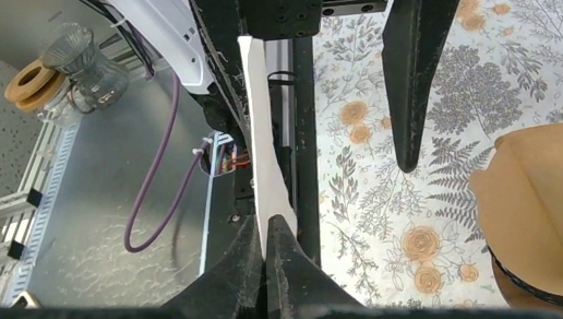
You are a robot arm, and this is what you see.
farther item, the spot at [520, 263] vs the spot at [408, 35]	the spot at [520, 263]
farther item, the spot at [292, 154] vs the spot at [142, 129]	the spot at [142, 129]
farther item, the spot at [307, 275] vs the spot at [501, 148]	the spot at [501, 148]
